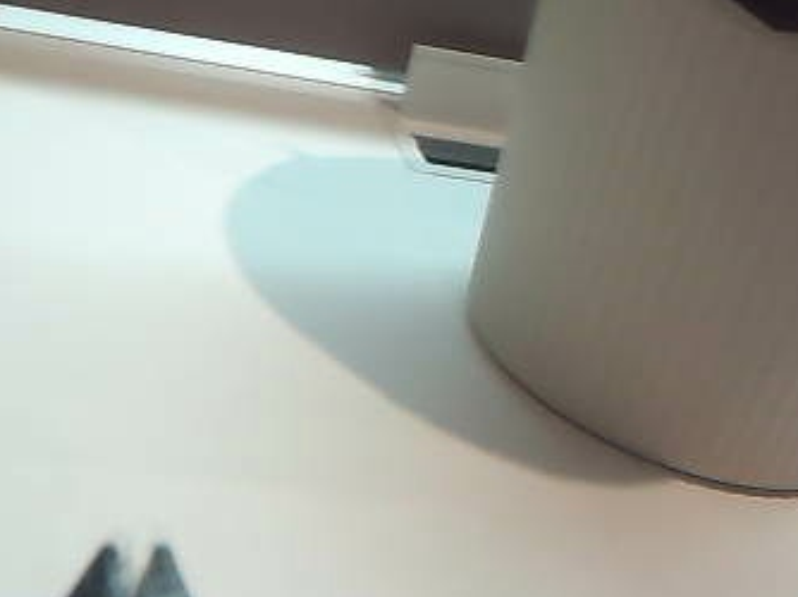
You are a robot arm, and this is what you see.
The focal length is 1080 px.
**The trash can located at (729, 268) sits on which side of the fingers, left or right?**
right

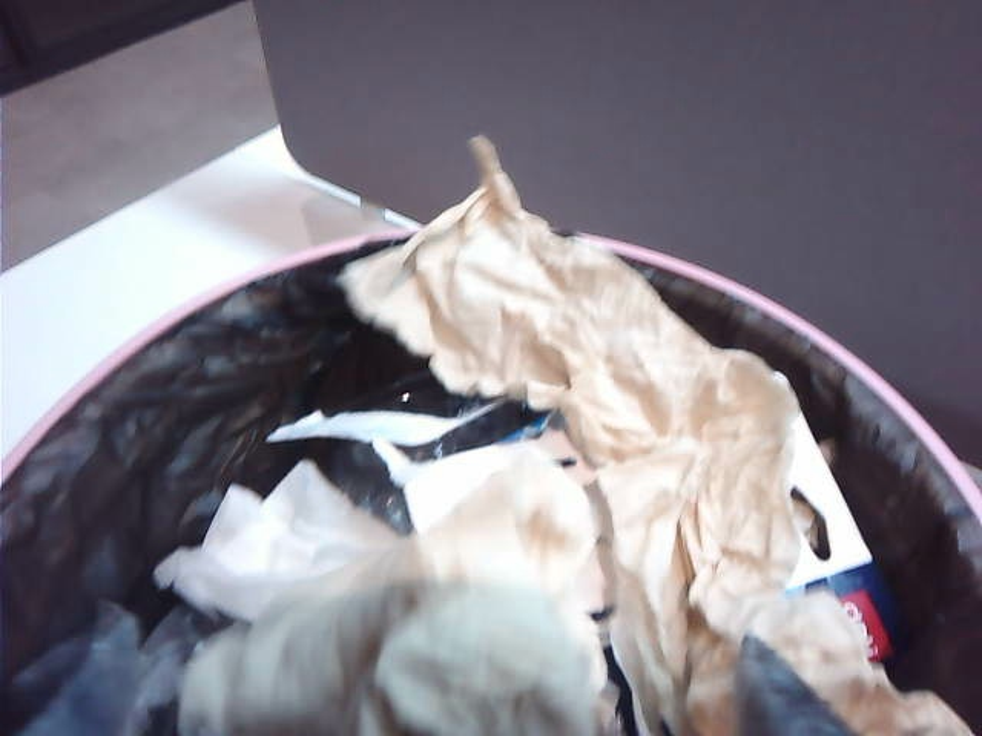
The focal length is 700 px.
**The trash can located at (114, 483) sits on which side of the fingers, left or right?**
left

